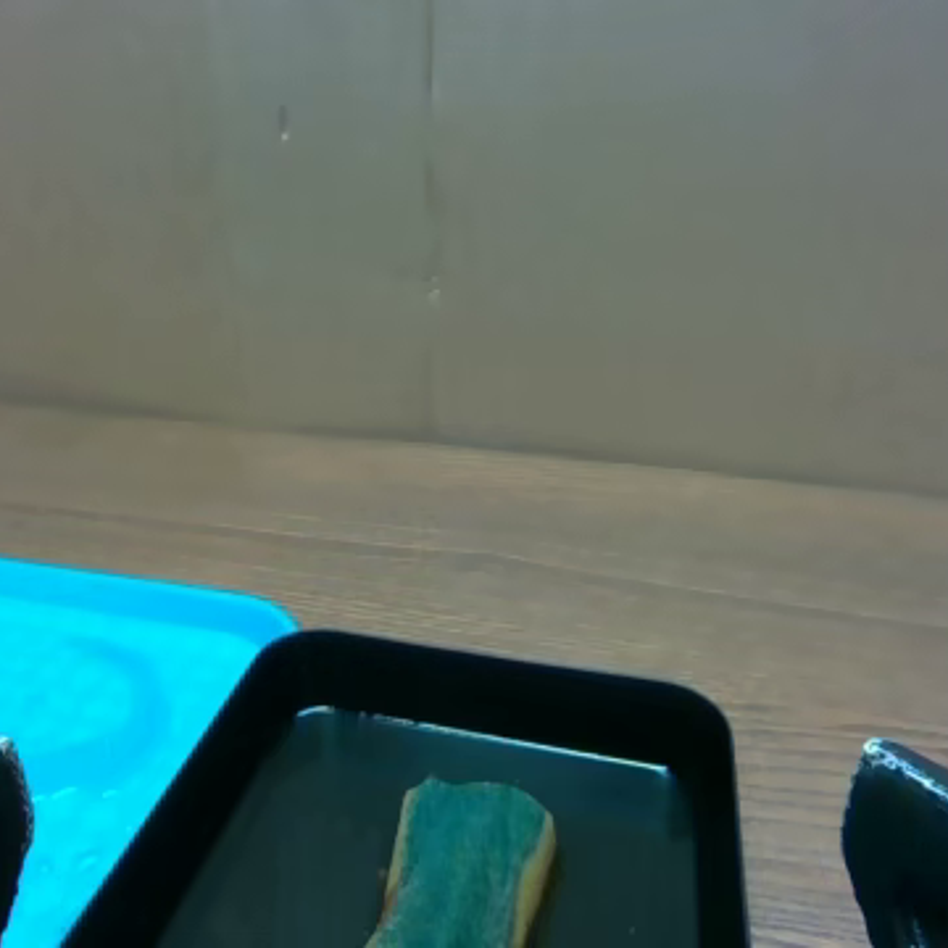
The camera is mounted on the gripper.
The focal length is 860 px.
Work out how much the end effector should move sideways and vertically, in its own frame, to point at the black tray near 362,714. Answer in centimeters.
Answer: 3.2 centimeters to the left, 17.8 centimeters down.
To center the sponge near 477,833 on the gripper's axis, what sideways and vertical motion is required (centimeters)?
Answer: 1.4 centimeters to the right, 15.2 centimeters down.
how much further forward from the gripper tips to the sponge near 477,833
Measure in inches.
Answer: 5.2 inches.
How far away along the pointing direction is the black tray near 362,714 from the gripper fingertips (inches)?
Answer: 8.7 inches.
